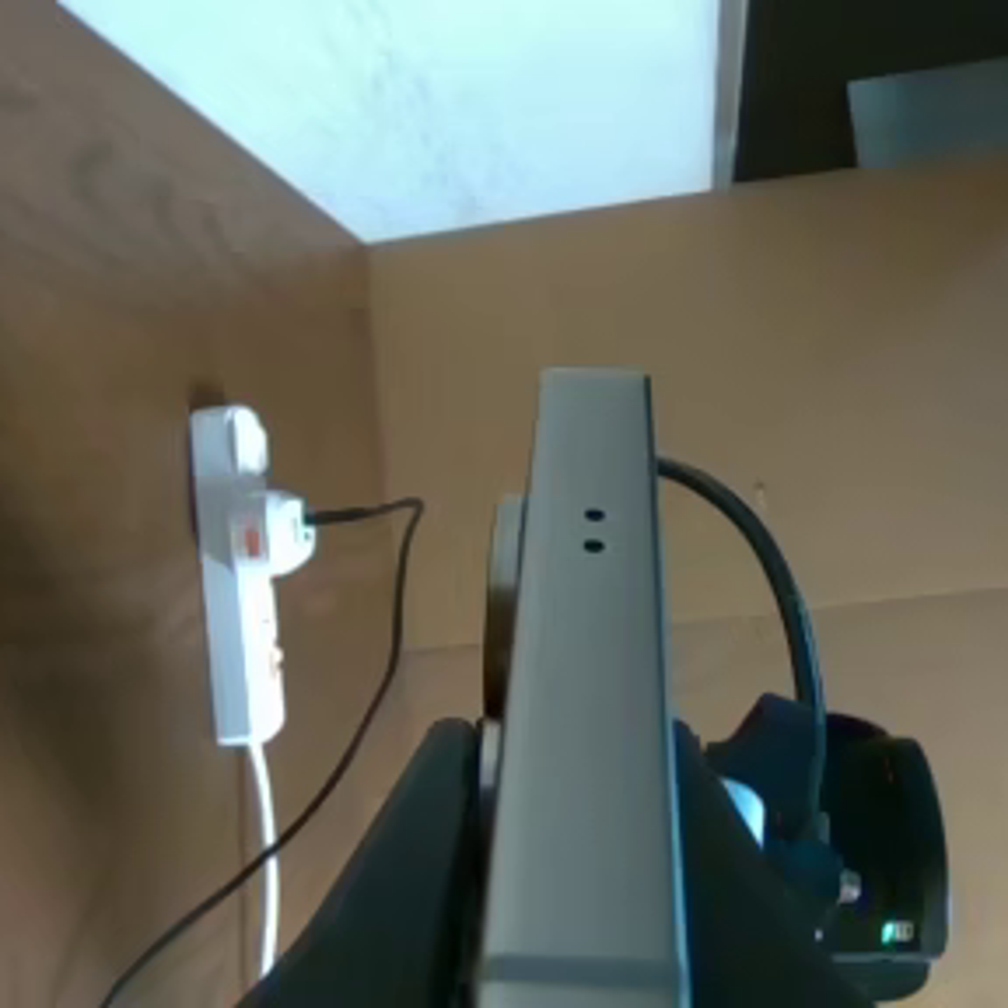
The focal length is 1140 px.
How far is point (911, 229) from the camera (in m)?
1.07
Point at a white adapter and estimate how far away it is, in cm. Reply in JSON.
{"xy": [253, 523], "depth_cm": 67.5}
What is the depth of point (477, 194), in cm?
105.6
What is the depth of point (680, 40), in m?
0.78
